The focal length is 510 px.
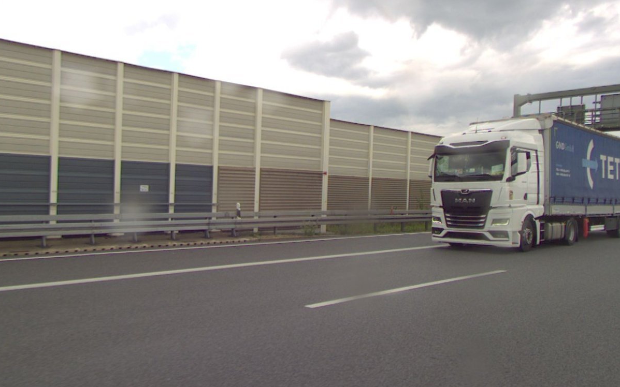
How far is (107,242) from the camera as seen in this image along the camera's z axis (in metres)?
13.9

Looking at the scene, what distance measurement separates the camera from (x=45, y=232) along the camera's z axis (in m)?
12.8

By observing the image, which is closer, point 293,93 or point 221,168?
point 221,168

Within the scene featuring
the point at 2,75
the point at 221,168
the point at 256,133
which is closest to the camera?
the point at 2,75

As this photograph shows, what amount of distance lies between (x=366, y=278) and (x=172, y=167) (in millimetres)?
9819

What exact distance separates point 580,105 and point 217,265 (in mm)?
33253

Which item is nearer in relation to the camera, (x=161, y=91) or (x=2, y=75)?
(x=2, y=75)

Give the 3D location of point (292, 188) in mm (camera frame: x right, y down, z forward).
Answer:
(-739, -213, 21269)

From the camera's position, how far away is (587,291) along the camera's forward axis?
28.1 feet

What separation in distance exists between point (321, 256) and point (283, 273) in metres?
2.92

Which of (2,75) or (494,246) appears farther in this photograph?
(494,246)

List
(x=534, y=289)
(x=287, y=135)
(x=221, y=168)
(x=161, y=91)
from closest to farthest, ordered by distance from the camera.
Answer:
1. (x=534, y=289)
2. (x=161, y=91)
3. (x=221, y=168)
4. (x=287, y=135)

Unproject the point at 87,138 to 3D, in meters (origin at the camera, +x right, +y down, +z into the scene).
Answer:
(-6.80, -1.61, 15.07)

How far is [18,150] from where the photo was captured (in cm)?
1367

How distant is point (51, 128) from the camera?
46.8 feet

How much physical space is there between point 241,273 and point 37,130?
334 inches

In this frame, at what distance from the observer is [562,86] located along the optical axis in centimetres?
3810

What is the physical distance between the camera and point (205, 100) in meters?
18.2

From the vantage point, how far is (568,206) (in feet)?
58.4

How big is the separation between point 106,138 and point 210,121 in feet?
13.3

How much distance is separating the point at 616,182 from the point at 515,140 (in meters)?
8.90

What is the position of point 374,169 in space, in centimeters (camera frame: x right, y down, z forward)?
(382, -135, 3160)

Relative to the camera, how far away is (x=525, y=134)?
15754 mm
